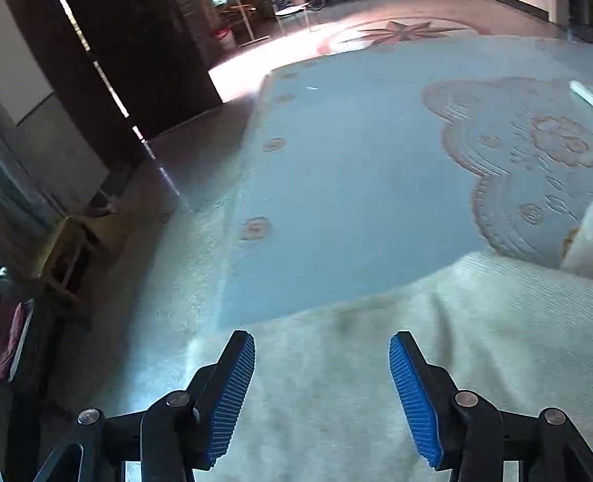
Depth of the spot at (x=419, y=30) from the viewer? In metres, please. 2.86
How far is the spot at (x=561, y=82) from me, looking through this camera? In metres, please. 0.27
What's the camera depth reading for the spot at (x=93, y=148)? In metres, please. 2.15
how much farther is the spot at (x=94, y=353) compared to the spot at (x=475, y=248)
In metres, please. 1.13
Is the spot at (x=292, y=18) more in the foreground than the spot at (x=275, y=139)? no
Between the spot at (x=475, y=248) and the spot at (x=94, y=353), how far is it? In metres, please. 1.72
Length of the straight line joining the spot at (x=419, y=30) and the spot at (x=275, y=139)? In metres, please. 3.71
